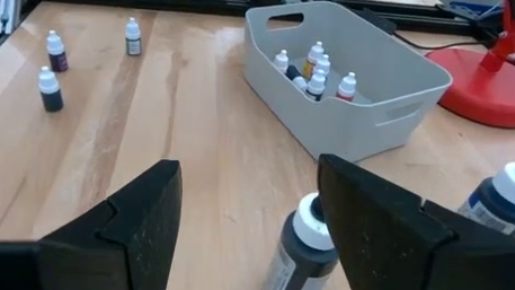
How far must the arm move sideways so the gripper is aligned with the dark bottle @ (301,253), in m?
Probably 0.034 meters right.
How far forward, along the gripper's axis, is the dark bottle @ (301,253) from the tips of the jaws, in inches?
Approximately 2.3 inches.
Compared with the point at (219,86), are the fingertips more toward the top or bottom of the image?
The fingertips are closer to the bottom edge than the point at (219,86).
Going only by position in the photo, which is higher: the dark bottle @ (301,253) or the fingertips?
The fingertips are higher in the photo.
